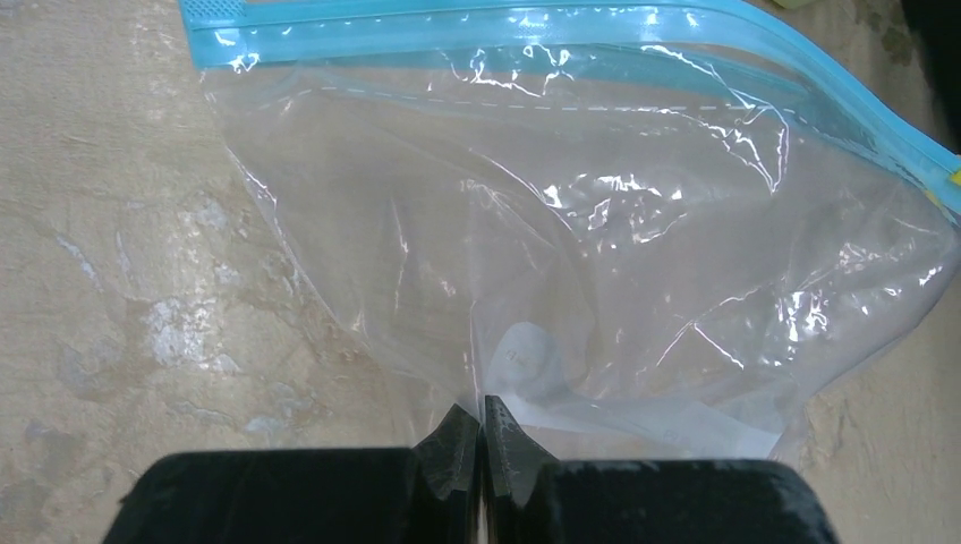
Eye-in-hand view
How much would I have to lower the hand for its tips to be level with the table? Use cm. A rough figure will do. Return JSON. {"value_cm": 5}
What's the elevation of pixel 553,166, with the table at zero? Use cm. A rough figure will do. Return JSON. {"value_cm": 0}
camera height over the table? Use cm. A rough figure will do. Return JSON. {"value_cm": 19}
